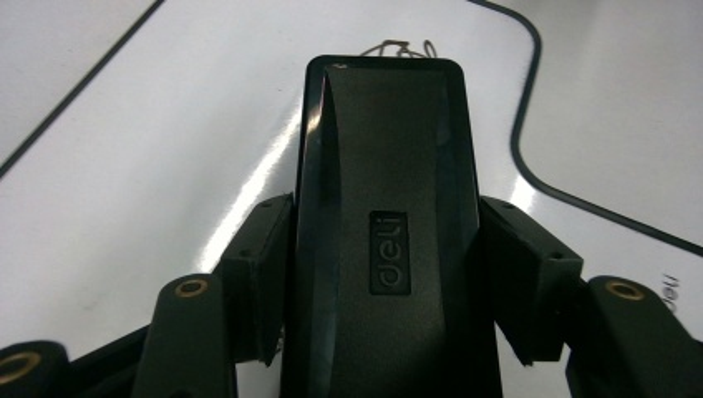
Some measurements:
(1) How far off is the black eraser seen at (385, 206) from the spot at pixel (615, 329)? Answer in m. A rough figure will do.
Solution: About 0.05 m apart.
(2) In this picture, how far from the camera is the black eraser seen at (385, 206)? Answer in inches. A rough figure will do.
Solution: Maybe 3 in.
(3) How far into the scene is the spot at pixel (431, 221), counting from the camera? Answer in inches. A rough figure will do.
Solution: The spot at pixel (431, 221) sits about 3 in away.
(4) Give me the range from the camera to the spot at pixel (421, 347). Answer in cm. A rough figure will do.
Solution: The camera is 7 cm from the spot at pixel (421, 347).
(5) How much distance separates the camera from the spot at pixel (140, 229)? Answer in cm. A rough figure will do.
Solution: The spot at pixel (140, 229) sits about 12 cm away.
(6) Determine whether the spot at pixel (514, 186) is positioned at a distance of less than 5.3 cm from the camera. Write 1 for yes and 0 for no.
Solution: 0
